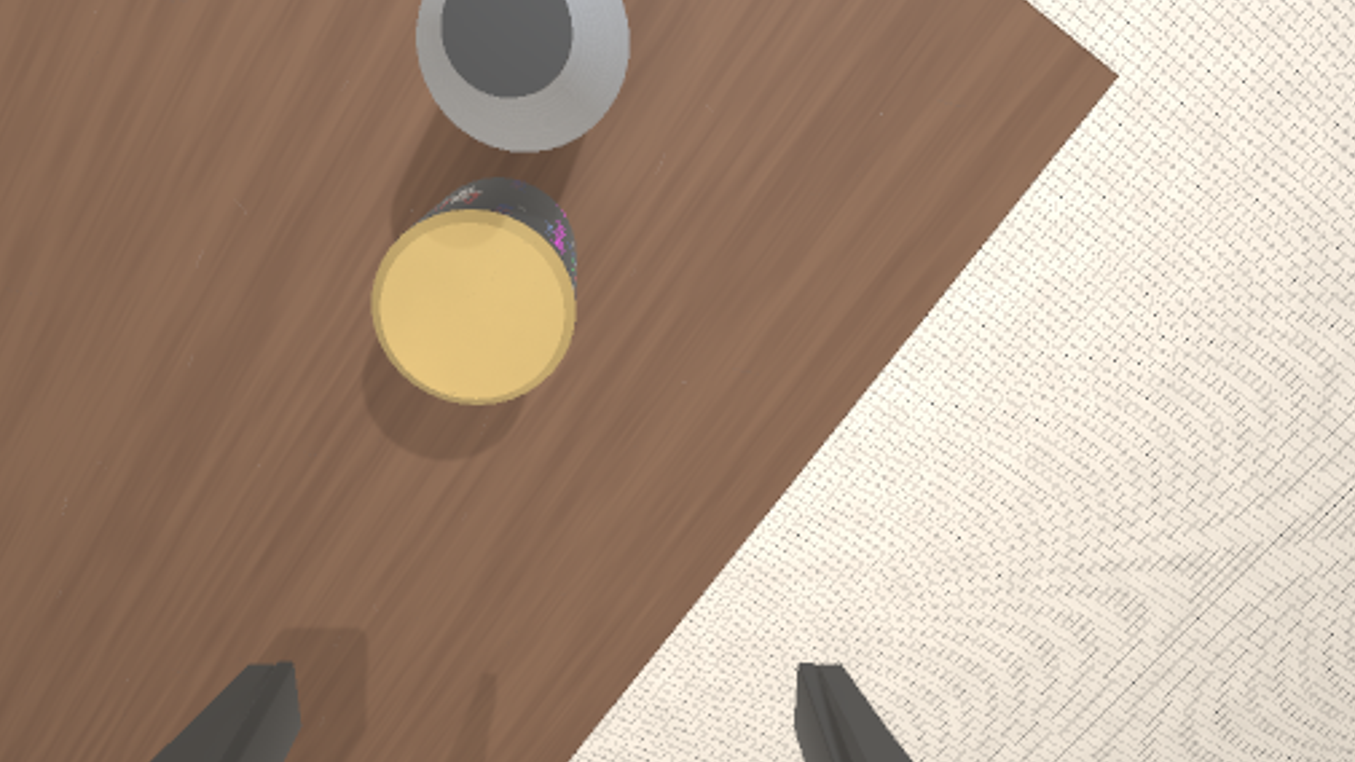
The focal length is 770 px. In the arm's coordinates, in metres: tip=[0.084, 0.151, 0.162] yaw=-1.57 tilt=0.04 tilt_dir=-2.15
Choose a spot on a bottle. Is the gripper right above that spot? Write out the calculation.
Bottle: pixel (521, 38)
Going straight down, the gripper lands at: (565, 313)
Error right in the image ~ -0.007 m
Error up in the image ~ 0.089 m
Image right, in the arm's axes = (cos(yaw), sin(yaw)) = (cos(-1.57), sin(-1.57)) = (0.001, -1.000)
Image up, in the arm's axes = (-sin(yaw), cos(yaw)) = (1.000, 0.001)
Move = error right * image right + error up * image up = -0.007 * (0.001, -1.000) + 0.089 * (1.000, 0.001) = (0.089, 0.007) m
Target = tip + move = (0.084, 0.151) + (0.089, 0.007) = (0.173, 0.158) m
Length of the move = sqrt(0.089**2 + 0.007**2) = 0.089 m
Lined up (within 0.02 m)? 0.089 >= 0.02, so no
